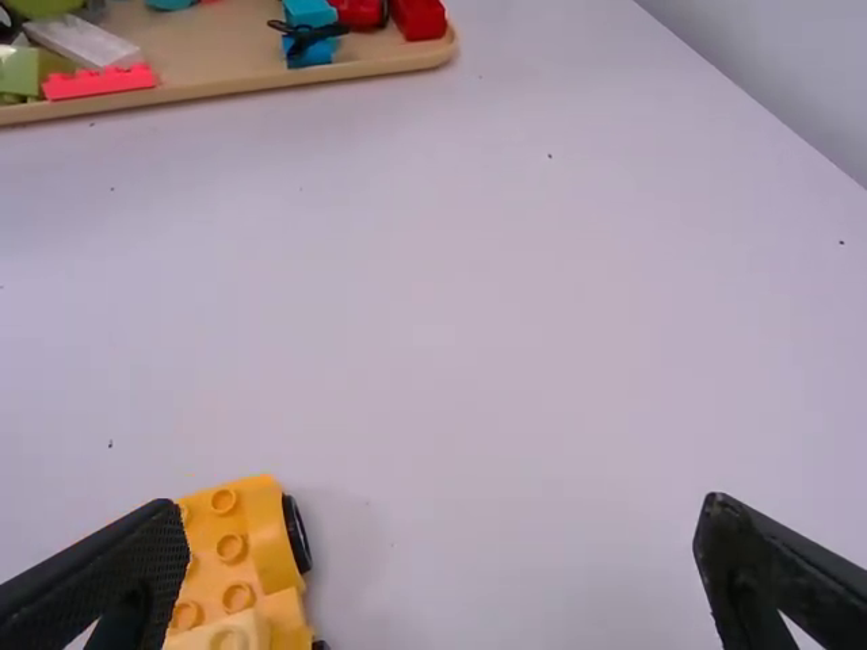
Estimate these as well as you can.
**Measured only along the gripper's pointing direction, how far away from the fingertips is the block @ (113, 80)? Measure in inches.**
12.0 inches

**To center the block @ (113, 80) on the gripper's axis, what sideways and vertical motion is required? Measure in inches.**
Left by 8.3 inches / up by 2.8 inches

